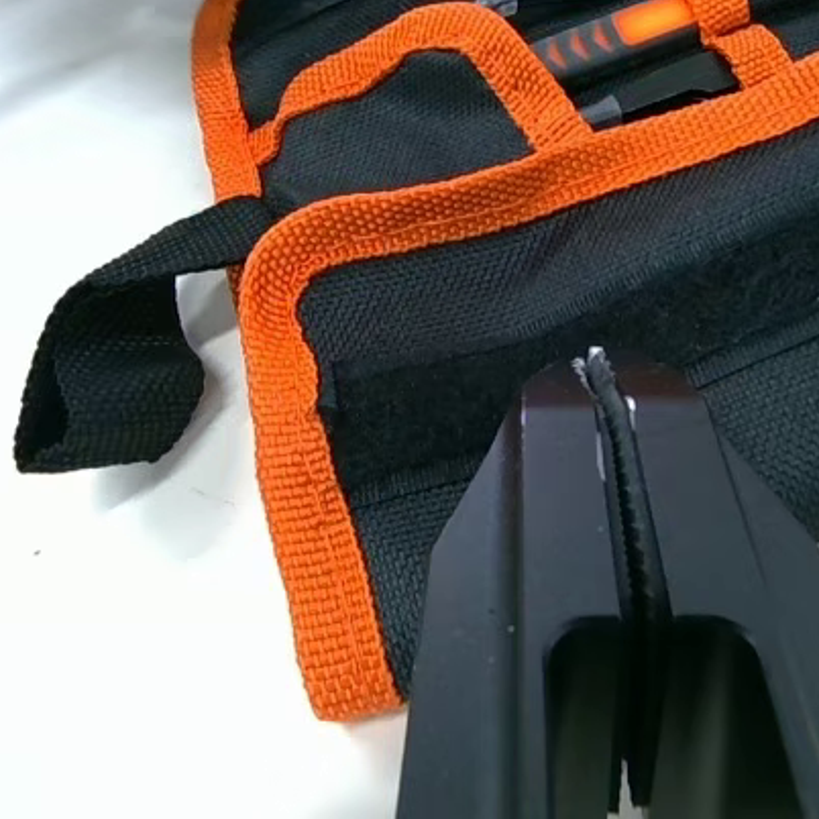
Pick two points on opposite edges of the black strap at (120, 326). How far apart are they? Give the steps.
Real span ≈ 2.2 cm
Opposite edges: (60, 301), (197, 358)
Span in the image = √((197 - 60)² + (358 - 301)²) = 148 px
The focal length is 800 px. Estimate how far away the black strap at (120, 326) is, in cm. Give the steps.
Depth = focal length · real span / span in the image = 800 · 2.2 / 148 = 11.9 cm
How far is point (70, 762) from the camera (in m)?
0.106
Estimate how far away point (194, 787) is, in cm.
10.2
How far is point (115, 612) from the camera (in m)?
0.117
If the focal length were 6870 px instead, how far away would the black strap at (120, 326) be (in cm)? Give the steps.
Depth = focal length · real span / span in the image = 6870 · 2.2 / 148 = 102.1 cm
